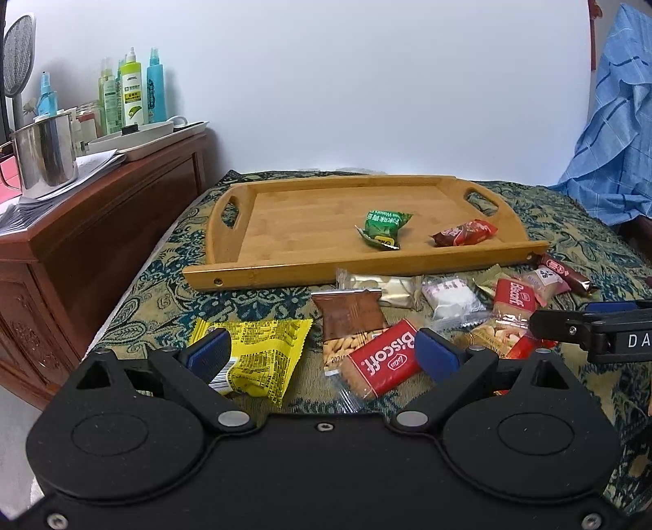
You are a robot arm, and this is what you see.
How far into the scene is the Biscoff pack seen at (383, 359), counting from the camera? Around 181 mm.
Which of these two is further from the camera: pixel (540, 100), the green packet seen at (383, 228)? I think pixel (540, 100).
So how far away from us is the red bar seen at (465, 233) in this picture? The depth is 296 mm.
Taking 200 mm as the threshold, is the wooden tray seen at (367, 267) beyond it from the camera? yes
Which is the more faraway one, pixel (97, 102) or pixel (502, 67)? That would be pixel (502, 67).
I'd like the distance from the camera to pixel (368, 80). It's about 571 mm away.
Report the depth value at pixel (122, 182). About 303 mm.
